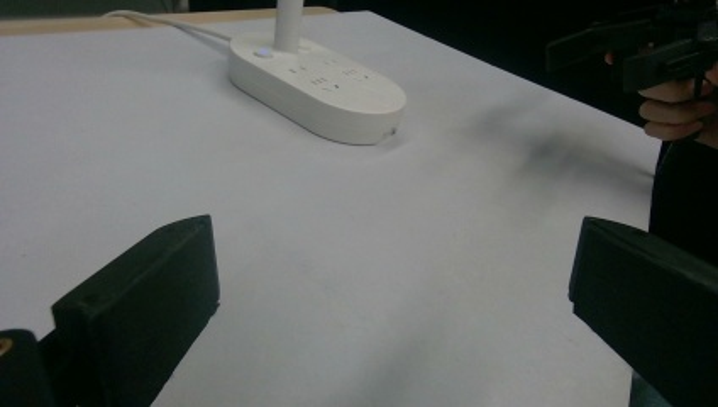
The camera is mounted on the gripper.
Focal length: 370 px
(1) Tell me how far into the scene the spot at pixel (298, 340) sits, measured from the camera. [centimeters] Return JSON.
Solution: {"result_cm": 16.8}
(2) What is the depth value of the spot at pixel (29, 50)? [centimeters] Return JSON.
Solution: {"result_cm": 30.3}
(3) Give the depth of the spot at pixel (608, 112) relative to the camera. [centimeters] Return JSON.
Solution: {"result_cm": 56.9}
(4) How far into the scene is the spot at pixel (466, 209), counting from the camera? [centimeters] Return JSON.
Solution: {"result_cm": 27.2}
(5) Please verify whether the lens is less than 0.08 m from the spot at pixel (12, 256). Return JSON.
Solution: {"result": false}
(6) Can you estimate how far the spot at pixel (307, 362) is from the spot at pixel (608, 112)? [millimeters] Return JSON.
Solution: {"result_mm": 617}
